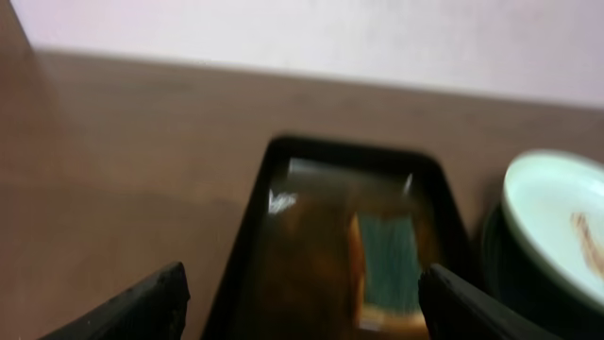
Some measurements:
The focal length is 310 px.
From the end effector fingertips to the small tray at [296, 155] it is 26.3cm.
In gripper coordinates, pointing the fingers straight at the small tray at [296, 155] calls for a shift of 0.9cm left and 6.7cm down.
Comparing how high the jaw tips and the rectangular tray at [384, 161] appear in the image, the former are lower.
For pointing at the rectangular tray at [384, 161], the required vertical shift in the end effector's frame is down.
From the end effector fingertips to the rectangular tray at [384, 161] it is 27.0cm.
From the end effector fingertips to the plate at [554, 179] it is 37.3cm.
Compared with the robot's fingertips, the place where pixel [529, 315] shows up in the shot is lower.
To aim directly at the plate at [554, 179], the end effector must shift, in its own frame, down.
